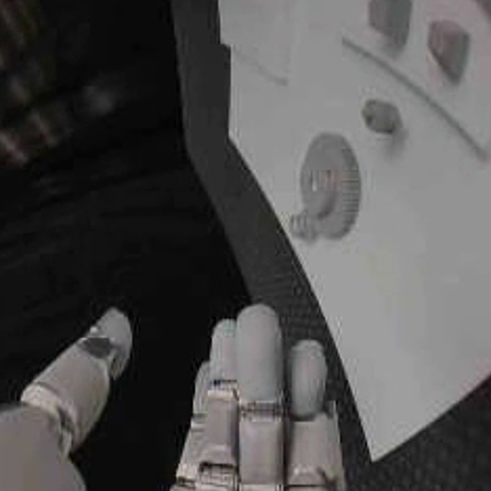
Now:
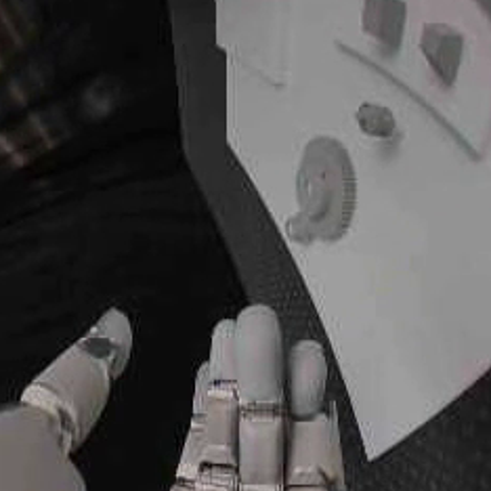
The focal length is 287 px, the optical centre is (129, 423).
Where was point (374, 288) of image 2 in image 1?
[379, 287]
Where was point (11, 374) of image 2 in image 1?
[11, 373]
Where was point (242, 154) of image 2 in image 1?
[245, 150]
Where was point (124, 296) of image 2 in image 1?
[125, 296]
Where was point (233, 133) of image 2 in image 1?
[236, 129]
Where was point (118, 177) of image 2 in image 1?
[120, 174]
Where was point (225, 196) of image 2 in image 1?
[227, 193]
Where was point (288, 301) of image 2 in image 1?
[292, 298]
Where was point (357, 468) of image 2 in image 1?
[361, 468]
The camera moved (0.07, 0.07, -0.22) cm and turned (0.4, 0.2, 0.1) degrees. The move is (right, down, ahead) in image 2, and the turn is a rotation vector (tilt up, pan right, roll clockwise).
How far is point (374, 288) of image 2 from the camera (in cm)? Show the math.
Match in image 1: (379, 287)
Lens distortion: too large to triangulate
Depth ≈ 13.7 cm
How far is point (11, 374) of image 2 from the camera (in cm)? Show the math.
Match in image 1: (11, 373)
Lens distortion: too large to triangulate
Depth ≈ 103.8 cm
